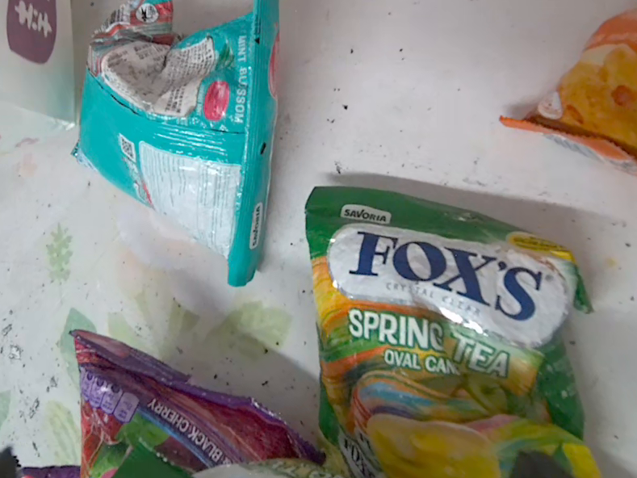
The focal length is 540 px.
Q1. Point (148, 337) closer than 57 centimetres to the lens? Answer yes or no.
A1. Yes

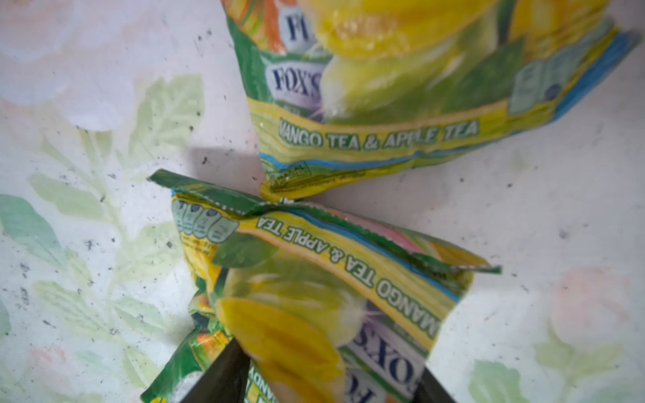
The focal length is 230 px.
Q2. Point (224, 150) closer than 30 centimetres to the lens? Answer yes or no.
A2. Yes

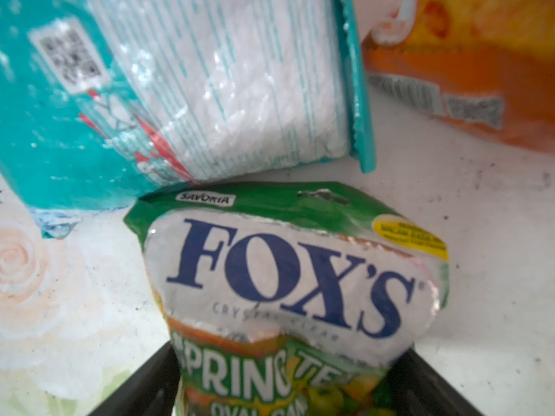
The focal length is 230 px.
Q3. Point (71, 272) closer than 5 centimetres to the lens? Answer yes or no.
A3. No

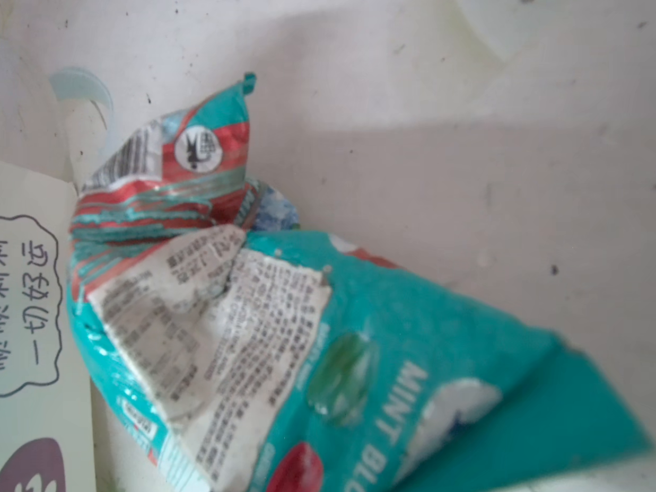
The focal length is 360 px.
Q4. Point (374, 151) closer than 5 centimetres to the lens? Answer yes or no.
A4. No

